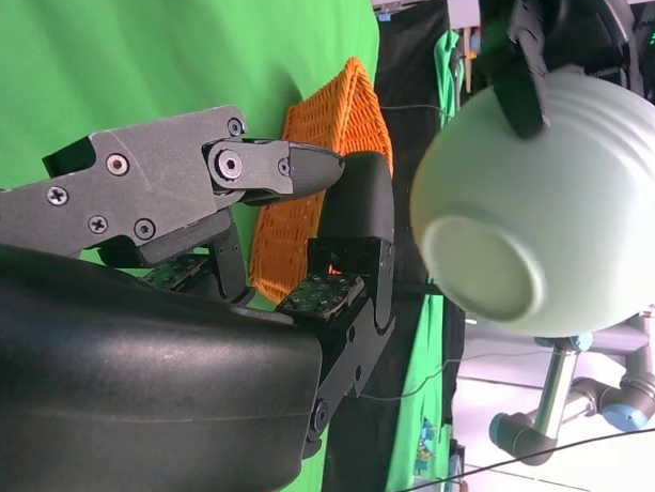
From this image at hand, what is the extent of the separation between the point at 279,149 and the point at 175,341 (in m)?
0.070

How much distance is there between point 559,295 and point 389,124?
2.889ft

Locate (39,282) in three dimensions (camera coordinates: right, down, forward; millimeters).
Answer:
(-45, 6, 65)

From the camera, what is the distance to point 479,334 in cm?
166.5

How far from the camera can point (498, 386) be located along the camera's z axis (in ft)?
6.009

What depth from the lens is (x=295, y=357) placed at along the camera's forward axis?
0.094m

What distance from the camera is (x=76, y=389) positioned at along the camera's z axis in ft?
0.199

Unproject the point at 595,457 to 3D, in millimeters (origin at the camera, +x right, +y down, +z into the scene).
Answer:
(1105, 870, 1697)

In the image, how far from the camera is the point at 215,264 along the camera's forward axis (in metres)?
0.155

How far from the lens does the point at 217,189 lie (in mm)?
111

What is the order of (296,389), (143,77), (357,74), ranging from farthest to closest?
(357,74)
(143,77)
(296,389)

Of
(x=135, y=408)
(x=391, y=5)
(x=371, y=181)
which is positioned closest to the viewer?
(x=135, y=408)

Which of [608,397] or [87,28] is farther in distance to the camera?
[608,397]

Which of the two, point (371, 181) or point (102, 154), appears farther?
point (371, 181)

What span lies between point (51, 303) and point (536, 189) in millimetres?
232

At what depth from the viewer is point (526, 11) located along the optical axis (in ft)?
0.788

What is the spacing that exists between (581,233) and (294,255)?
218 millimetres

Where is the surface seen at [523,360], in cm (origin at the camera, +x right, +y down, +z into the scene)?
(85.6, 50.3, 180.8)

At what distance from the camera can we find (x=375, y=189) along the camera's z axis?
156mm

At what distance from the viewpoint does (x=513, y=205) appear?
0.237m

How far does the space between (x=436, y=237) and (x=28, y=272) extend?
25.4 cm

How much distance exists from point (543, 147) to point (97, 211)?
0.224m

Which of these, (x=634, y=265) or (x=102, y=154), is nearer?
(x=102, y=154)
